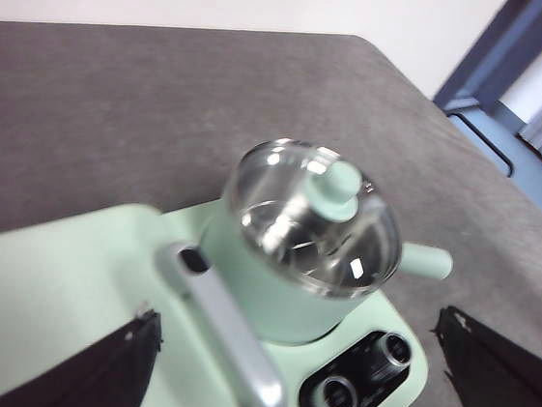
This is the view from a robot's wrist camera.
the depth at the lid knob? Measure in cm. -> 33.4 centimetres.
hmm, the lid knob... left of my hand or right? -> Right.
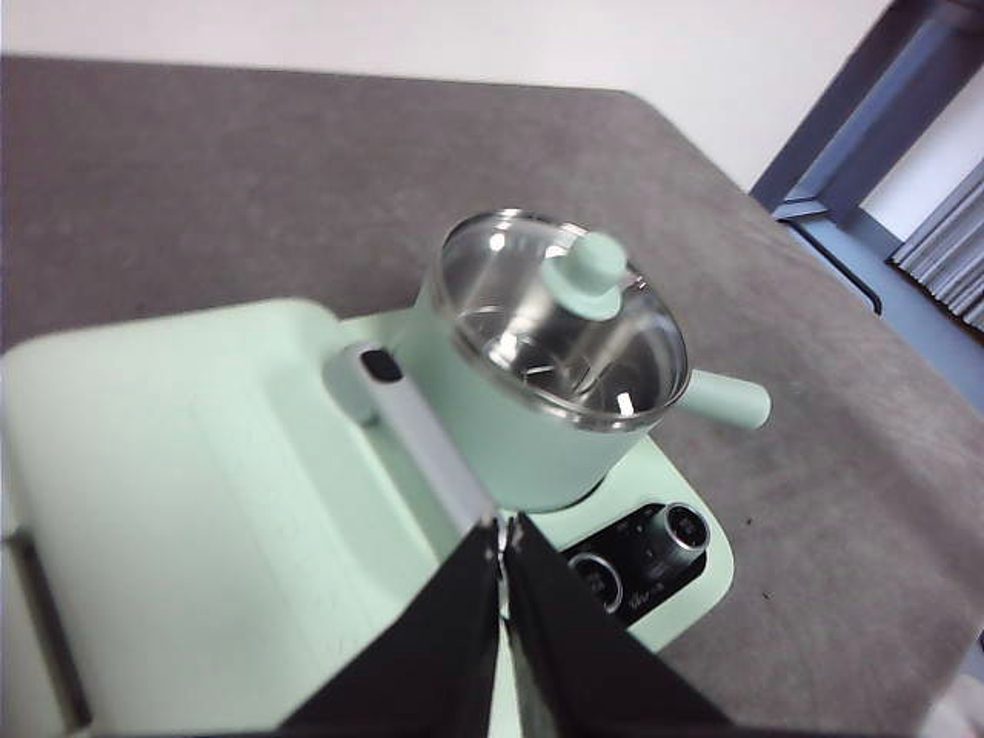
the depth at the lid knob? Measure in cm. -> 35.8 centimetres.
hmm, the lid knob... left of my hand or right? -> Right.
